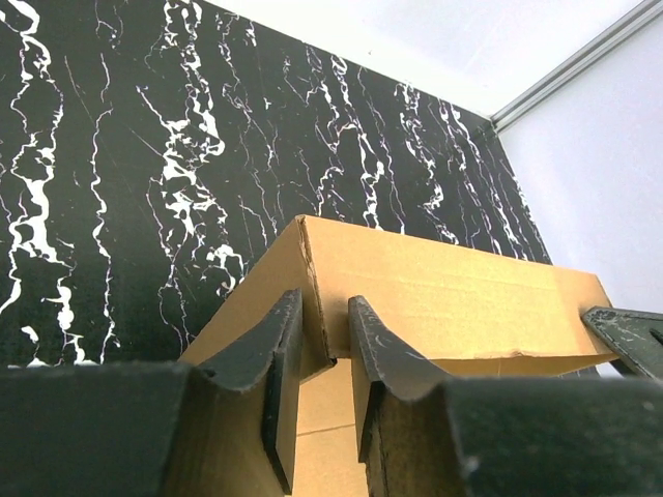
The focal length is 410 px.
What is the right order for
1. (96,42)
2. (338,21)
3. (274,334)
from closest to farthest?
(274,334)
(96,42)
(338,21)

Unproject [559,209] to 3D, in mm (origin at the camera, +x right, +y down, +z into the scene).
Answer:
(417, -79, 737)

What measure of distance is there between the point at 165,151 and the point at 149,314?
14.5 centimetres

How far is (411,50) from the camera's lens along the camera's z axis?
625 mm

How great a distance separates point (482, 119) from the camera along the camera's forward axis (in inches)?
29.96

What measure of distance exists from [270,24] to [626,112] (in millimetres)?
588

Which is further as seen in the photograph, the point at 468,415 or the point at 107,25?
the point at 107,25

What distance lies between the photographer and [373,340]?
0.100m

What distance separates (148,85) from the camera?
1.194 ft

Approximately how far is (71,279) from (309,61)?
39.5cm

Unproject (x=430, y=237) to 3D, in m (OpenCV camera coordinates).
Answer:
(0.124, -0.019, 0.512)

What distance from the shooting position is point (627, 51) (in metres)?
0.663

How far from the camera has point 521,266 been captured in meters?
0.241

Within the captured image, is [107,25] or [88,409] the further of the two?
[107,25]

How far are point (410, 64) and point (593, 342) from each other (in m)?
0.536

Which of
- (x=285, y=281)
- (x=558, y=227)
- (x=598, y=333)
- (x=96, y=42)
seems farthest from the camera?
(x=558, y=227)

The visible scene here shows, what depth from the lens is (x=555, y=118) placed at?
0.751 m

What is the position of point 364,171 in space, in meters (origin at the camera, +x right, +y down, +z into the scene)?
(0.038, -0.098, 0.490)

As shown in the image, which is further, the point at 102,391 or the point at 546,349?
the point at 546,349

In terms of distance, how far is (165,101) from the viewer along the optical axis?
367mm

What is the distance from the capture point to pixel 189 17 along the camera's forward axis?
0.429 metres

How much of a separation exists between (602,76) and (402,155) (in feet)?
1.420

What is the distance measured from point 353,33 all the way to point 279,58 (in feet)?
0.485
